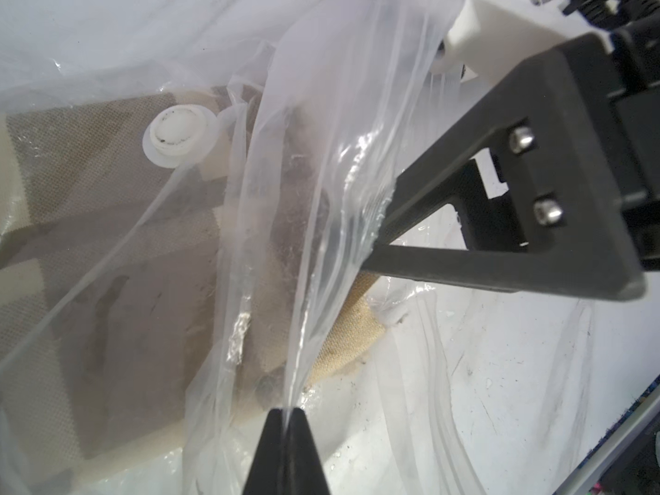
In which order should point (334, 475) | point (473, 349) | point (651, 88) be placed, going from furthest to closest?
point (473, 349)
point (334, 475)
point (651, 88)

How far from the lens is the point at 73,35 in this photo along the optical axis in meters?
0.286

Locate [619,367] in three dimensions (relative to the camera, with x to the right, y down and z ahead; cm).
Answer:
(33.5, 13.2, 41.0)

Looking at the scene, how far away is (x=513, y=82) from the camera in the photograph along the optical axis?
99mm

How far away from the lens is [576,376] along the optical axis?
386 mm

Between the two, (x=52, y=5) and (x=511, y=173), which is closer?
(x=511, y=173)

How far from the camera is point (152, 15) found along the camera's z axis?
32.0cm

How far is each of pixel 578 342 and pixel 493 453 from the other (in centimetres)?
16.9

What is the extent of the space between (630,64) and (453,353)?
0.292 m

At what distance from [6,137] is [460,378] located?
43.7 cm

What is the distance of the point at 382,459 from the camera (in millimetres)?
286

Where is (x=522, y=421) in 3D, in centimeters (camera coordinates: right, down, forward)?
(19.5, 16.8, 34.7)

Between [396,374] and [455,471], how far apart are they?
9.7cm

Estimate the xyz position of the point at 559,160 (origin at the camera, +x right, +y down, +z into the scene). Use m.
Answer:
(0.062, -0.022, 0.094)

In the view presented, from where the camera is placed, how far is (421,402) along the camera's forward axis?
31.3cm

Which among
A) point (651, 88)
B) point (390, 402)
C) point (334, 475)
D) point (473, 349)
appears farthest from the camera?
point (473, 349)

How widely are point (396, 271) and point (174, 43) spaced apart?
35.1cm

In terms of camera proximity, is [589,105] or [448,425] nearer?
[589,105]

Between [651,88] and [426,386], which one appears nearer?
[651,88]

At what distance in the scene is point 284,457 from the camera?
7.3cm

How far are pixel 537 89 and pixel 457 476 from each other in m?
0.327

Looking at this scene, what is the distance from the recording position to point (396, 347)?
1.044ft

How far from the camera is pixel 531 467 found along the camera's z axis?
1.105 ft
